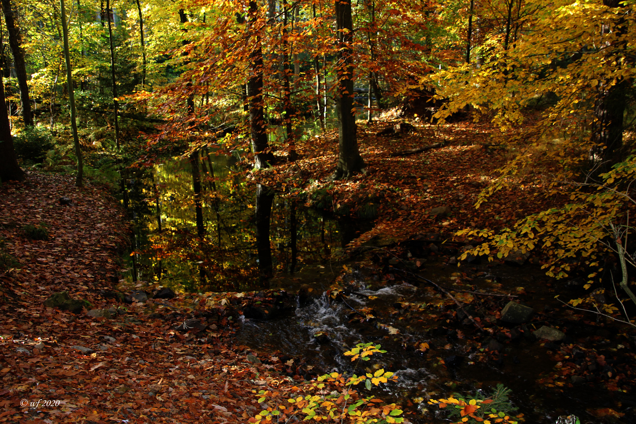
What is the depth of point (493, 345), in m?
5.266
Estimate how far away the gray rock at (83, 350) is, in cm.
429.3
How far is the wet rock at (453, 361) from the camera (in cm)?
509.4
